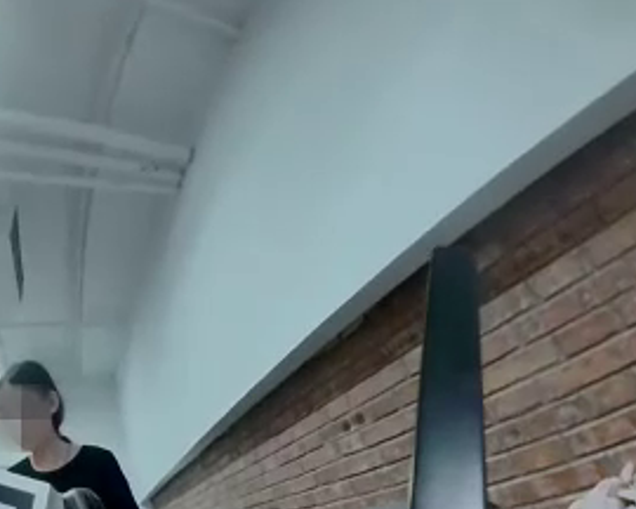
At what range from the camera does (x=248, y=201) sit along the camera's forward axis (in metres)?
1.314

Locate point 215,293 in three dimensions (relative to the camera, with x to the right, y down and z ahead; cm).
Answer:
(-41.1, 14.6, 148.3)

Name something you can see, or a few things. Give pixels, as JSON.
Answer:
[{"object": "thin black bar", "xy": [448, 427]}]

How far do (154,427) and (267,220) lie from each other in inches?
83.64

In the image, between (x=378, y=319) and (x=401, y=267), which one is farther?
(x=378, y=319)

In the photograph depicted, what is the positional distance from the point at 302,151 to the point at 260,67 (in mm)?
643

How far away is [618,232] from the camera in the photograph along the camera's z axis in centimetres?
45.4

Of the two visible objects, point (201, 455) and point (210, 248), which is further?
point (201, 455)

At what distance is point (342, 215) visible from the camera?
85.4cm

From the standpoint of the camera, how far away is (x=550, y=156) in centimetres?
50.7

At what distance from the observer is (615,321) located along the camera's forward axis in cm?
43.3

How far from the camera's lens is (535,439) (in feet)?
1.665

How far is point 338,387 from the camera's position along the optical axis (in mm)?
1000

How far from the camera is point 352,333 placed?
0.975 m

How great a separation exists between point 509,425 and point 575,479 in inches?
6.50

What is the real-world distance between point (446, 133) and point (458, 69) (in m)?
0.137

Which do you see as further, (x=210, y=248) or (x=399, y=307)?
(x=210, y=248)

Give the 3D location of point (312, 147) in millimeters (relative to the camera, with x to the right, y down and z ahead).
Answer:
(-23, -294, 1015)
